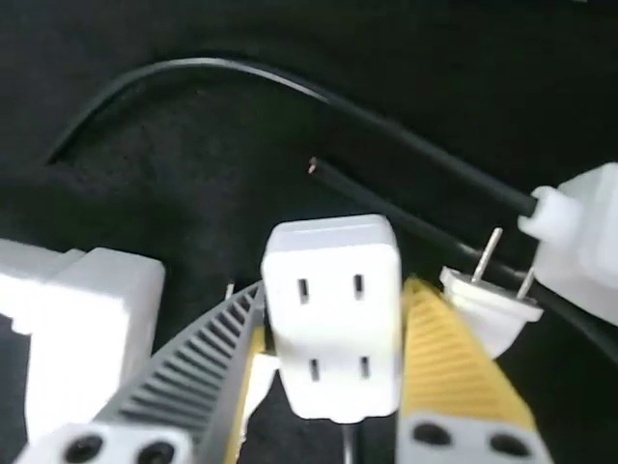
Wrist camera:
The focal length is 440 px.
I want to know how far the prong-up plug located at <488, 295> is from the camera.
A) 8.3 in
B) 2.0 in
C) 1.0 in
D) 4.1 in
D
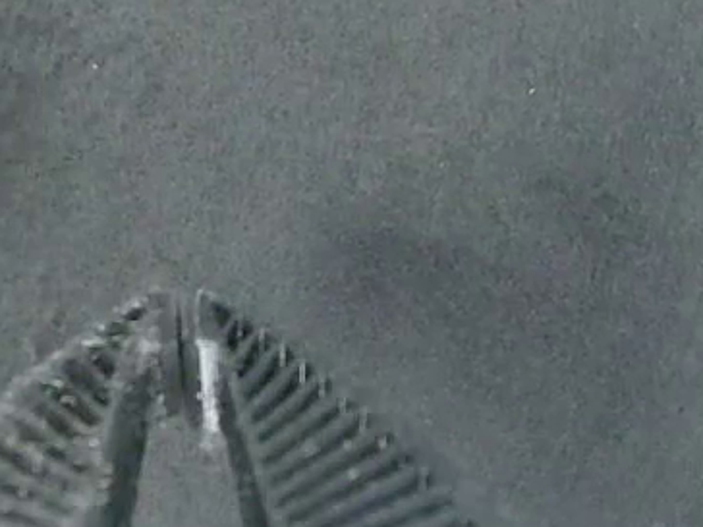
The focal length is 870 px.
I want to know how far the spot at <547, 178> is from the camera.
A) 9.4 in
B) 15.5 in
A
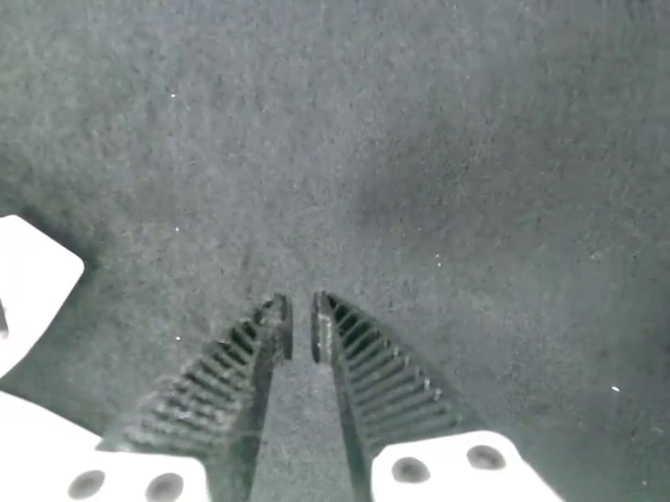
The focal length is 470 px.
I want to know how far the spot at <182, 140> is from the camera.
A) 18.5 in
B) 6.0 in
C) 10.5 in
B
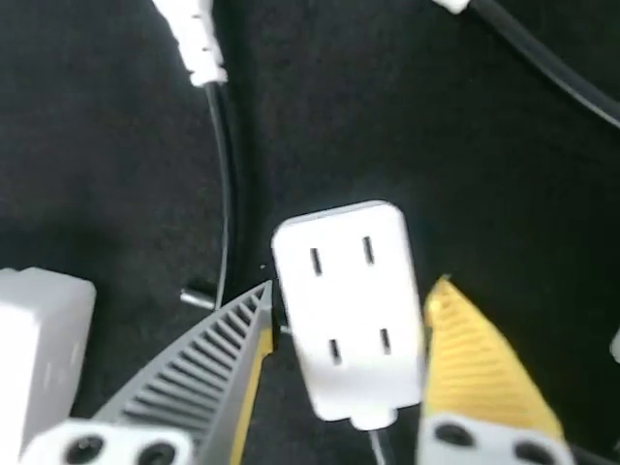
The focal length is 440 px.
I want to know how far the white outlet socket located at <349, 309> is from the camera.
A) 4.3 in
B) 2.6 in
A
